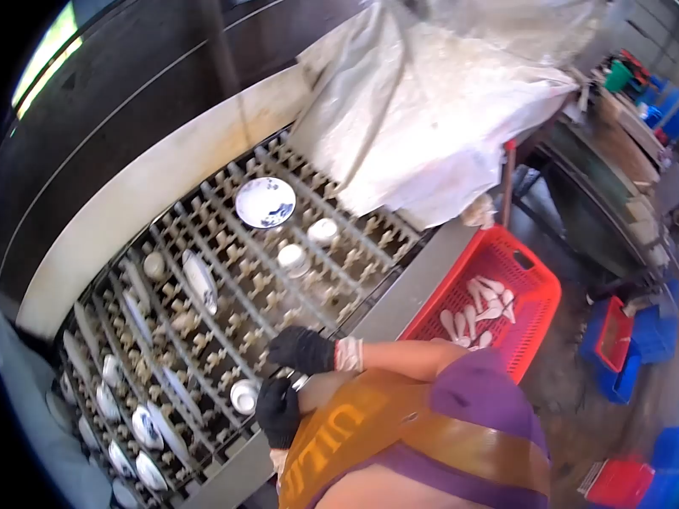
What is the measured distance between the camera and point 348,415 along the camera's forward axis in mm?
271

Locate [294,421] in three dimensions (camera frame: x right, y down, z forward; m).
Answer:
(-0.090, 0.285, 0.379)

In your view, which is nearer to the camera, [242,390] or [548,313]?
[242,390]

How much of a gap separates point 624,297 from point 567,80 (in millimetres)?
2101

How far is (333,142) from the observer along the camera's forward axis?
715mm

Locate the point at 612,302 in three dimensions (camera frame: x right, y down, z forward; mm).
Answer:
(2065, 393, 1135)

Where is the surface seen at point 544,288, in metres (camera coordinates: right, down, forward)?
(0.672, 0.118, 0.667)

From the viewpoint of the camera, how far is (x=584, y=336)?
1.207 meters

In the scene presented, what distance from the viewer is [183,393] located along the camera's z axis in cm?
39.6

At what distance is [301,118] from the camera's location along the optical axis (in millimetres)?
755

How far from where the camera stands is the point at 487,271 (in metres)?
0.812

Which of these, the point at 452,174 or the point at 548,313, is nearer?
the point at 452,174

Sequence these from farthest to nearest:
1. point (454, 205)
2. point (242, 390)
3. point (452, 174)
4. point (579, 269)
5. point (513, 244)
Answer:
1. point (579, 269)
2. point (513, 244)
3. point (454, 205)
4. point (452, 174)
5. point (242, 390)

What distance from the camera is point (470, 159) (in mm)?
457

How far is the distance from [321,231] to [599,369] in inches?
84.91

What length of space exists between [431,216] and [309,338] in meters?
0.409

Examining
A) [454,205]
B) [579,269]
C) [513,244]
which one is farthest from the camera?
[579,269]

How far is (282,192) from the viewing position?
668mm

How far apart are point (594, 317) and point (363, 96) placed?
2.177 meters

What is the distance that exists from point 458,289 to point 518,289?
9.27 inches

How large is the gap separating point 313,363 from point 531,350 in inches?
24.40

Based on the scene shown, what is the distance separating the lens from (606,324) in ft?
3.595

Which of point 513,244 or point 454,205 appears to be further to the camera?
point 513,244
